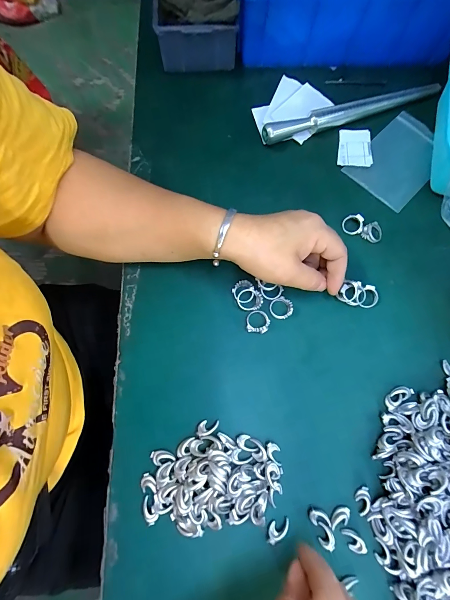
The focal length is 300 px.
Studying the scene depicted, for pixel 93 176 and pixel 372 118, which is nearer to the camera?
pixel 93 176

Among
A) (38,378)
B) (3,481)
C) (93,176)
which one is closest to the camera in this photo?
(3,481)

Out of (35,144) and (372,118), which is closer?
(35,144)

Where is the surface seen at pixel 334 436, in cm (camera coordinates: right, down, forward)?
(9.7, 12.1, 26.6)

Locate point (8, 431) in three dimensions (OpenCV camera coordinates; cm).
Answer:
(-14.8, 9.0, 21.0)

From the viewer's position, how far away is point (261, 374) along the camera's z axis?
11.15 inches

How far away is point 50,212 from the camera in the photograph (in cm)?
26.2

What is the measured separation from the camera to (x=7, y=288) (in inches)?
8.36

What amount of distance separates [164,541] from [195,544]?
2.5 centimetres

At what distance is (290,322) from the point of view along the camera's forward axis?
29.5cm

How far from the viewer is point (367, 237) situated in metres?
0.32

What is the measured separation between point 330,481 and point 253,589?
0.10 metres

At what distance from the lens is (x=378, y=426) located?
267mm

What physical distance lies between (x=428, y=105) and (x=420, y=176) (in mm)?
103

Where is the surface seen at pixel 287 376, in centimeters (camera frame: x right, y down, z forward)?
(5.9, 7.2, 28.3)

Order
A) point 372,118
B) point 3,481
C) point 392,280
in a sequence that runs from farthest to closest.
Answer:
point 372,118
point 392,280
point 3,481

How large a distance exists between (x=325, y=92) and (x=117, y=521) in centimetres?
50.2

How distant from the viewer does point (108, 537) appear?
243 mm

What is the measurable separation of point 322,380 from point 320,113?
295mm

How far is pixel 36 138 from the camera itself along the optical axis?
215mm

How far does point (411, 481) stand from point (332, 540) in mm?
79

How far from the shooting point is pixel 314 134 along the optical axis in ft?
1.15

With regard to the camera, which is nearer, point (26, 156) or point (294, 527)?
point (26, 156)
